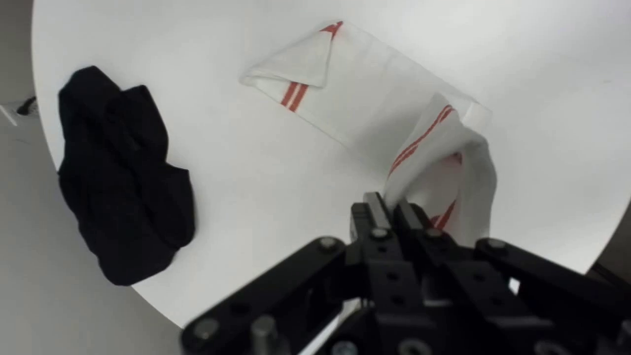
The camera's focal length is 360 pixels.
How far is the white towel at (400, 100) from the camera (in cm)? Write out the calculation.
Physical span ≈ 14.7 cm
Edge pixels: (363, 159), (422, 66)
Span in the image = √((422 − 363)² + (159 − 66)²) = 110 px
Depth = focal length × physical span / span in the image = 360 × 14.7 / 110 = 48.1 cm
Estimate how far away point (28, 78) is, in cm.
119.0
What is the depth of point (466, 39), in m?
0.445
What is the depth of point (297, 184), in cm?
56.6
